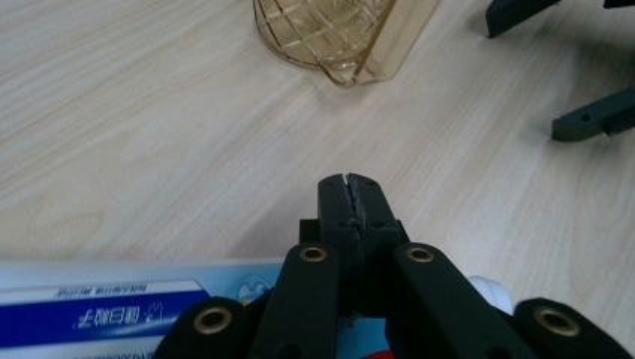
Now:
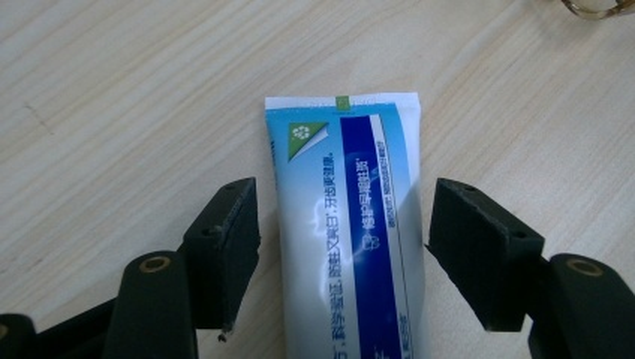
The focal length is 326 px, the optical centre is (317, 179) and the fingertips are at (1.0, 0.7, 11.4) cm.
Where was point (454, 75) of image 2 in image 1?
[233, 140]
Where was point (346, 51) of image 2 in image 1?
[126, 124]
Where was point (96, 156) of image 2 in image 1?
out of view
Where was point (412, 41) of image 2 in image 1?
[195, 111]
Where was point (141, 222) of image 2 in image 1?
out of view
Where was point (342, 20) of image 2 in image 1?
[127, 95]
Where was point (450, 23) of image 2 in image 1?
[234, 94]
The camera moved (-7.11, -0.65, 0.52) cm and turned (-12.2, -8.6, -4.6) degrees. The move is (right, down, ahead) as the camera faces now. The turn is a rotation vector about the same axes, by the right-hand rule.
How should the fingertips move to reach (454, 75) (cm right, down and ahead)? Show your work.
Match in image 1: (233, 140)
Lens distortion: small
With the camera's turn undone = (233, 140) rotated by (12.2, 8.6, 4.6) degrees = (287, 64)
Shift in x = 287 - 454 = -167 px
Pixels from centre = 287 - 317 = -30 px
Depth = (focal length * move right - pixels from centre * move ahead) / shift = (326 * (-7.11) - (-30) * 0.52) / (-167) = (-2317.86 - (-15.6)) / (-167) = -2302.26 / (-167) = 13.8 cm
Right of the camera = (x - centre x) * depth / focal length = (454 - 317) * 13.8 / 326 = 5.8 cm
Down from the camera = (y - centre y) * depth / focal length = (75 - 179) * 13.8 / 326 = -4.4 cm
From the fingertips = (right, down, depth) - fingertips = (5.8, -4.4, 13.8) - (1.0, 0.7, 11.4) = (4.8, -5.1, 2.4) cm
Between the fingers? no
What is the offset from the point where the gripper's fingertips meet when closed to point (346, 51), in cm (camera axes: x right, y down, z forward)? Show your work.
Match in image 1: (126, 124)
Lens distortion: small
With the camera's turn undone = (126, 124) rotated by (12.2, 8.6, 4.6) degrees = (185, 42)
Shift in x = 185 - 346 = -161 px
Pixels from centre = 185 - 317 = -132 px
Depth = (focal length * move right - pixels from centre * move ahead) / shift = (326 * (-7.11) - (-132) * 0.52) / (-161) = (-2317.86 - (-68.64)) / (-161) = -2249.22 / (-161) = 14.0 cm
Right of the camera = (x - centre x) * depth / focal length = (346 - 317) * 14.0 / 326 = 1.2 cm
Down from the camera = (y - centre y) * depth / focal length = (51 - 179) * 14.0 / 326 = -5.5 cm
From the fingertips = (right, down, depth) - fingertips = (1.2, -5.5, 14.0) - (1.0, 0.7, 11.4) = (0.2, -6.2, 2.6) cm
Between the fingers? no
